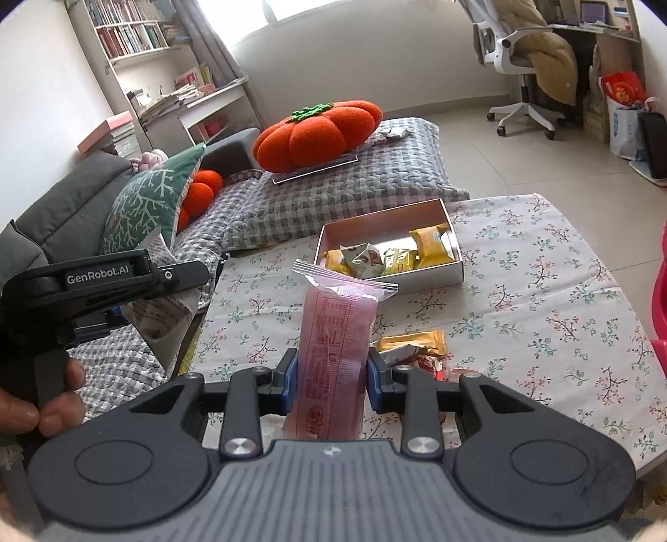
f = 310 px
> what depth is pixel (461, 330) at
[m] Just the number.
0.410
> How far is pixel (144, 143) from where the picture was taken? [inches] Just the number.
53.6
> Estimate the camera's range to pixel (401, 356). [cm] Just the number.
35.6
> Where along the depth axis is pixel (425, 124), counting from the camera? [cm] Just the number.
94.9
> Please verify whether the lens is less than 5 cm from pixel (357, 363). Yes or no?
No.
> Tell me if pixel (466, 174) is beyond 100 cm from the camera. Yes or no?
Yes.
